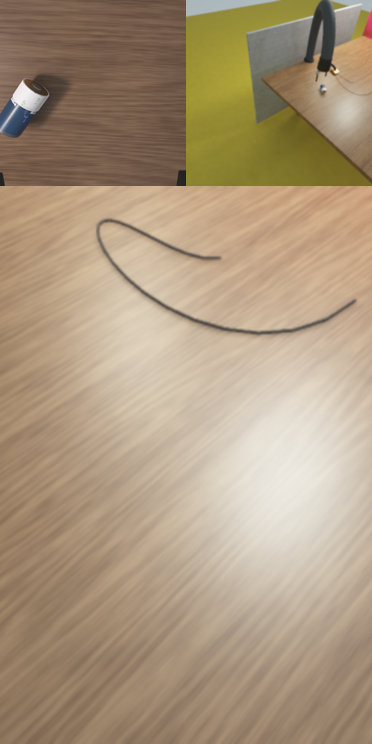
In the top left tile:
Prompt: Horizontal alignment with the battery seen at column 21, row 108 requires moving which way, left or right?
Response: Pretty sure it's left.

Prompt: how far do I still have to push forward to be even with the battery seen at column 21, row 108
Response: About 10.7 cm.

